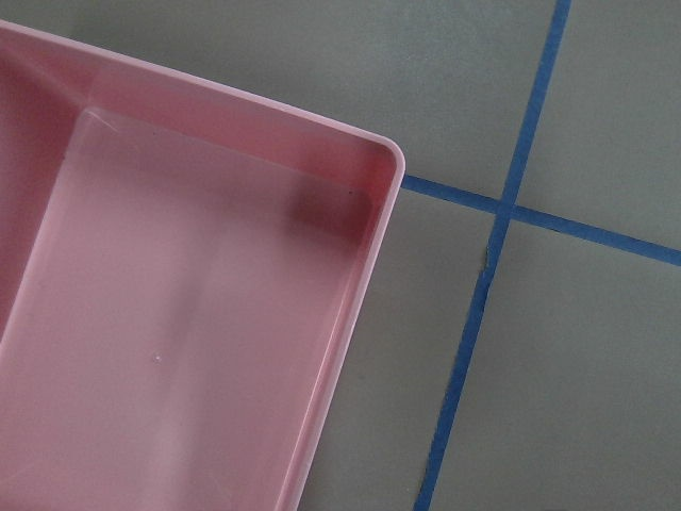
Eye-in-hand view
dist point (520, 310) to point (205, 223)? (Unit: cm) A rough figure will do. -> About 23 cm.
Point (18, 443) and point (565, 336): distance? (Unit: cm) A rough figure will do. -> About 39 cm.
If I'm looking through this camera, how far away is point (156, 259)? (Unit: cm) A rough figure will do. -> About 35 cm.
